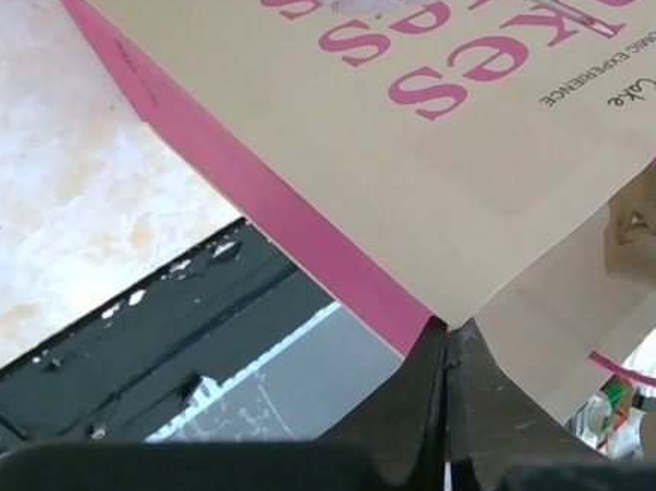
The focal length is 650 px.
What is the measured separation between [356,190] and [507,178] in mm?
36

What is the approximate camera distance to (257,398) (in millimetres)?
543

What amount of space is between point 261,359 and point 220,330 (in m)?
0.055

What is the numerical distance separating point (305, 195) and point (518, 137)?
0.053 meters

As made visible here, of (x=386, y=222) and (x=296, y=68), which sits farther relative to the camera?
(x=296, y=68)

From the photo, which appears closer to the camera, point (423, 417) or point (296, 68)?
point (423, 417)

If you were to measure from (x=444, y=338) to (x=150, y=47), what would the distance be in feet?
0.451

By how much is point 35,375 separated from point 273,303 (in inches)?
6.22

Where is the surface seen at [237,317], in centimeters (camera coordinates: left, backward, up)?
(6.2, -48.7, -5.1)

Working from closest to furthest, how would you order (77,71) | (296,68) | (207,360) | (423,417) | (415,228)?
(423,417) < (415,228) < (296,68) < (77,71) < (207,360)

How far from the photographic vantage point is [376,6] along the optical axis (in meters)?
0.196

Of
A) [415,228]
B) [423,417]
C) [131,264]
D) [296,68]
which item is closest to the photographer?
[423,417]

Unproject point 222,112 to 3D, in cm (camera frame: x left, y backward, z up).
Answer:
(2.7, -18.3, 3.6)

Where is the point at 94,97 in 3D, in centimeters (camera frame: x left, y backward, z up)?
(11.7, -36.0, 7.6)

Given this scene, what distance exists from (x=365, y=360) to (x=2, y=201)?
34.4cm

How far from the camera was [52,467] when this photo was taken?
3.6 cm

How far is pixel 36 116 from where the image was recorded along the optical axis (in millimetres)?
350

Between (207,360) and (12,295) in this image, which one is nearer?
(12,295)

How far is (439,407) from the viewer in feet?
0.304

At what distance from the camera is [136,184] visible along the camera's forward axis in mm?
398

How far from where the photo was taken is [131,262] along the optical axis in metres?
0.423

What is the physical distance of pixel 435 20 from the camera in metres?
0.186

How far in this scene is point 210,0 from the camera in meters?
0.218
